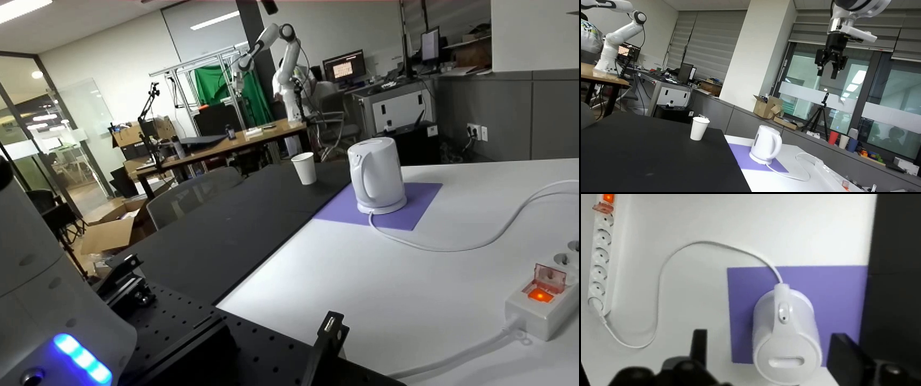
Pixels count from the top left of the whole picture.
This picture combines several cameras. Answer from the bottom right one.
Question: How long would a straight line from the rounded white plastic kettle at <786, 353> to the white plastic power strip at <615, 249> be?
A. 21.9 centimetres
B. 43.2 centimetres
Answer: B

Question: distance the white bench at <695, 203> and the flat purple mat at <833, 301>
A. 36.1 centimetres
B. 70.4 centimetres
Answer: A

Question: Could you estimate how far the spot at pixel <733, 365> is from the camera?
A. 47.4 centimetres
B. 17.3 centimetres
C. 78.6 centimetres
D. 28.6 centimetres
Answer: C

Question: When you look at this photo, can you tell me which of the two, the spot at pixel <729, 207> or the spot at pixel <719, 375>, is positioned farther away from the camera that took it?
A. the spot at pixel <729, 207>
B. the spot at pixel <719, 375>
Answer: B

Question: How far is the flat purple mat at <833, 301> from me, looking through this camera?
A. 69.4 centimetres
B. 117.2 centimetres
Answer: A

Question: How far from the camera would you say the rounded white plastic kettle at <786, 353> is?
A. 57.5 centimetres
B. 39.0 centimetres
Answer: A

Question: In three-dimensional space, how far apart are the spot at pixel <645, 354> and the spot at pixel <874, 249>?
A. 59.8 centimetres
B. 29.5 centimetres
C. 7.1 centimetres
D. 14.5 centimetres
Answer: A

